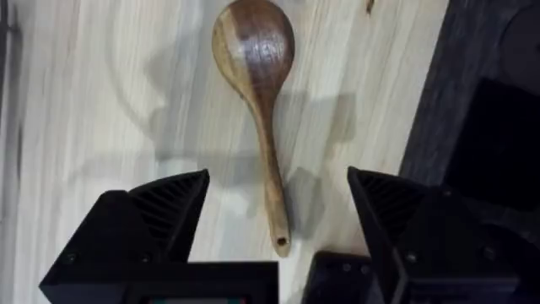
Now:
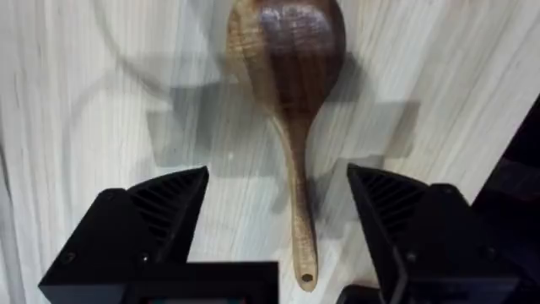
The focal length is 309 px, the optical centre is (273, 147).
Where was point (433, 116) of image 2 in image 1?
[360, 96]
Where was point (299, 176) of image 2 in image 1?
[268, 143]
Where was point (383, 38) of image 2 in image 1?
[319, 41]
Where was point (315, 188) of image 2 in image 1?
[283, 160]
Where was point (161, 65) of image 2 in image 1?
[163, 60]
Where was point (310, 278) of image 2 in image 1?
[284, 242]
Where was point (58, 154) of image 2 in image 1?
[70, 136]
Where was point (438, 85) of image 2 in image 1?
[360, 74]
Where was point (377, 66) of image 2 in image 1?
[317, 60]
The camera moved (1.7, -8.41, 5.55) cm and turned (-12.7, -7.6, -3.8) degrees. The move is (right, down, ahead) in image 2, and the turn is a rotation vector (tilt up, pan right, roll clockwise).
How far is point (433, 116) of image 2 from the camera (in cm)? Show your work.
In image 1: (360, 96)
Lens distortion: small
Without the rotation = (360, 96) rotated by (12.7, 7.6, 3.8) degrees = (420, 25)
Shift in y = 25 - 116 = -91 px
Pixels from centre = 25 - 147 = -122 px
Depth = (focal length * move down - pixels from centre * move ahead) / shift = (309 * (-8.41) - (-122) * 5.55) / (-91) = (-2598.69 - (-677.1)) / (-91) = -1921.59 / (-91) = 21.1 cm
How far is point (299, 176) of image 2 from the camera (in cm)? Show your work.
In image 1: (268, 143)
Lens distortion: small
Without the rotation = (268, 143) rotated by (12.7, 7.6, 3.8) degrees = (312, 74)
Shift in y = 74 - 176 = -102 px
Pixels from centre = 74 - 147 = -73 px
Depth = (focal length * move down - pixels from centre * move ahead) / shift = (309 * (-8.41) - (-73) * 5.55) / (-102) = (-2598.69 - (-405.15)) / (-102) = -2193.54 / (-102) = 21.5 cm
